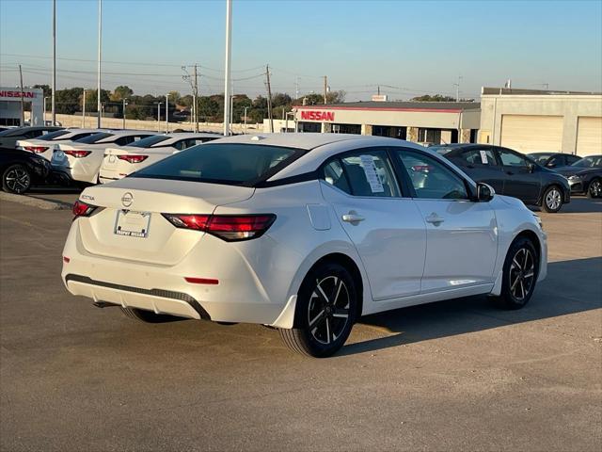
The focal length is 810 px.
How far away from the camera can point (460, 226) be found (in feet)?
23.9

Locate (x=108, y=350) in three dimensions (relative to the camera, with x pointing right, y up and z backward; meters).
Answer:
(-1.47, -0.95, -6.21)

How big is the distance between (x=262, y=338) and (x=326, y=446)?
2.22 m

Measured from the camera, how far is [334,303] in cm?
610

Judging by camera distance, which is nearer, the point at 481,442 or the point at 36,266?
the point at 481,442

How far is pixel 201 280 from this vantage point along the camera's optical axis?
17.8 feet

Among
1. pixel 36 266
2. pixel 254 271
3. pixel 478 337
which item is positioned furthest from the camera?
pixel 36 266

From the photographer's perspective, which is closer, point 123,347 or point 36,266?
point 123,347

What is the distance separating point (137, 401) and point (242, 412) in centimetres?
68

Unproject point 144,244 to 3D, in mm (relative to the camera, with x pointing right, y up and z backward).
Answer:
(-1093, -128, -5672)

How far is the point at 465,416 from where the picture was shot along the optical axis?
5.05m

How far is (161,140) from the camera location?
19.0m

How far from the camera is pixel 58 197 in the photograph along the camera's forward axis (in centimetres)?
1905

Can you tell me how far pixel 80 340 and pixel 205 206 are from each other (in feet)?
5.95

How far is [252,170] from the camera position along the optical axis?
20.1 ft

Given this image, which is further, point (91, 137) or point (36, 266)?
point (91, 137)

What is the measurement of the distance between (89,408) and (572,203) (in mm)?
21821

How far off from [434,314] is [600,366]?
6.14 ft

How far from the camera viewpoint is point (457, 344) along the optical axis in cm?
676

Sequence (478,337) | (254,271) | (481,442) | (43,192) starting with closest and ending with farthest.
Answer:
(481,442), (254,271), (478,337), (43,192)

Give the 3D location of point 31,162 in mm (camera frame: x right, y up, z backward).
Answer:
(-6277, 1479, -18938)

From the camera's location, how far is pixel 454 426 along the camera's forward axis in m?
4.88

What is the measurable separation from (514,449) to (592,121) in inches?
1896
